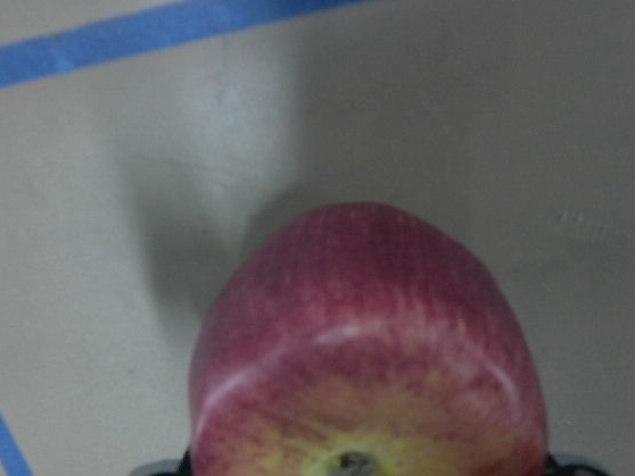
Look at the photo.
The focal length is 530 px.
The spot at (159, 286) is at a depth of 0.162 metres.
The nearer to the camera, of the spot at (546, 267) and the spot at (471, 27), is the spot at (471, 27).
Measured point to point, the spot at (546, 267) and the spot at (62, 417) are 0.166 metres apart.
